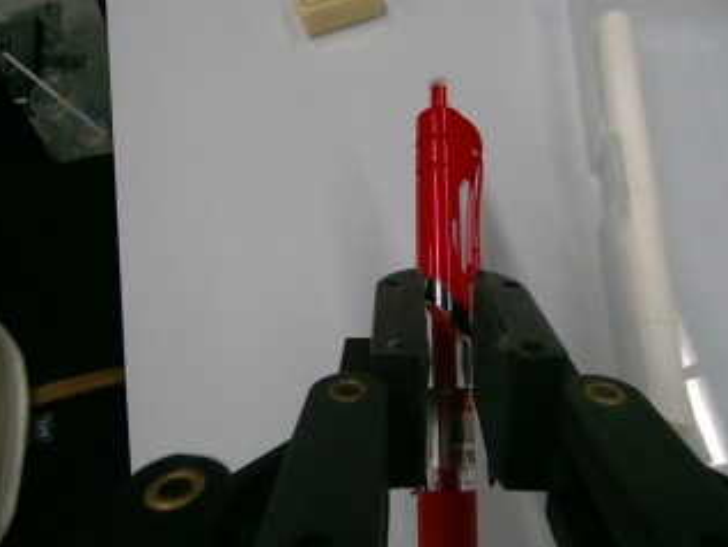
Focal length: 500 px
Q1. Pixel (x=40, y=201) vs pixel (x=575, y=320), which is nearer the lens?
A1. pixel (x=575, y=320)

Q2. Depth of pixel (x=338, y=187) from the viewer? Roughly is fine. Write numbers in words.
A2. eighteen centimetres

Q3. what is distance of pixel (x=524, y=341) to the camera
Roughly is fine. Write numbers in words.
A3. seven centimetres

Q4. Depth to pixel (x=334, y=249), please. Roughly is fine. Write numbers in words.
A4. seventeen centimetres

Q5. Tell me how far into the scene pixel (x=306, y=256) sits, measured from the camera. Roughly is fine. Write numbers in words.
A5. seventeen centimetres

